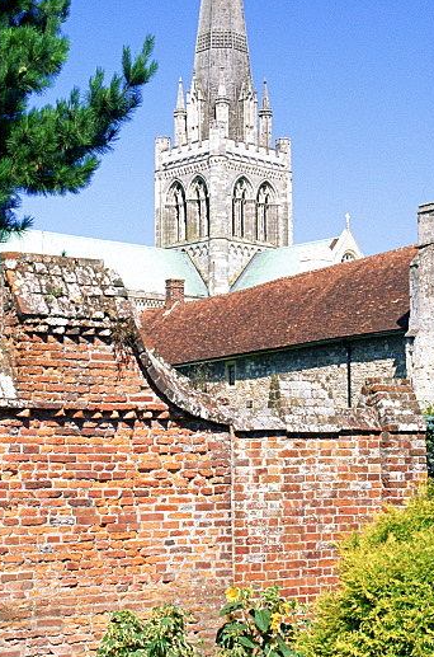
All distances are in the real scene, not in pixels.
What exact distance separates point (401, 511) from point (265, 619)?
254 centimetres

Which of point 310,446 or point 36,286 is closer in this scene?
point 36,286

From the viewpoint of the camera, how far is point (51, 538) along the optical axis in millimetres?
8292

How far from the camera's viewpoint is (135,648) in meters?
7.70

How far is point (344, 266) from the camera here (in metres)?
37.3

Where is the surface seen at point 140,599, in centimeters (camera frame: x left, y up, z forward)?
(63, -223, 881)

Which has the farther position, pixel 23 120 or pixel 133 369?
pixel 23 120

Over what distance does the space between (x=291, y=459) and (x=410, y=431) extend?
151 centimetres

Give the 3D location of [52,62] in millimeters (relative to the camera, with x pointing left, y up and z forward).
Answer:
(1943, 3137, 12565)

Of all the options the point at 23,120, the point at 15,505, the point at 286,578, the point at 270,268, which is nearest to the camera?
the point at 15,505

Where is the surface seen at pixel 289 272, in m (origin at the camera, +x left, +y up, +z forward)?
(-5.24, 4.01, 76.39)

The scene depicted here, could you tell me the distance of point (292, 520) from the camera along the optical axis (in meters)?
9.72

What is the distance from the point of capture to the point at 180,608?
9017mm

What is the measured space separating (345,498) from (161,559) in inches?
81.3

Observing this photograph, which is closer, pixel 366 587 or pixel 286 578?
pixel 366 587

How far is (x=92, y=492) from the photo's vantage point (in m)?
8.56

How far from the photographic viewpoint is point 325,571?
9874 mm

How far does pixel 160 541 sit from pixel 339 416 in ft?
7.33

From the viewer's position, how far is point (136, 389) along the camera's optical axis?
8.86 m

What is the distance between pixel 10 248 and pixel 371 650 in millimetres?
46994

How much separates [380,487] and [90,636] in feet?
10.9

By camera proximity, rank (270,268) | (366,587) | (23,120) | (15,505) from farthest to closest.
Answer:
(270,268) > (23,120) > (15,505) > (366,587)

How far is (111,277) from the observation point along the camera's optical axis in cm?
890
